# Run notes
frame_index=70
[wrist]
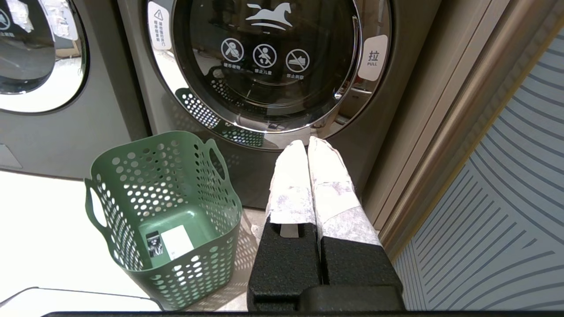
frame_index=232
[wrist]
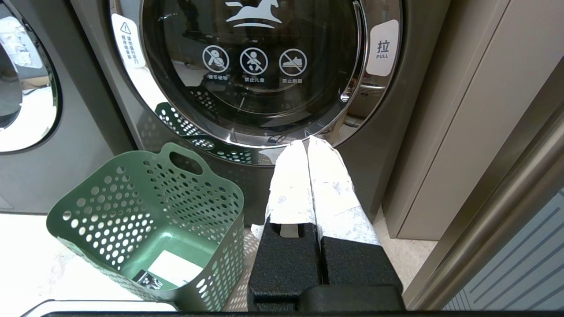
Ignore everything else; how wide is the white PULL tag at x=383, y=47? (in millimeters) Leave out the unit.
49
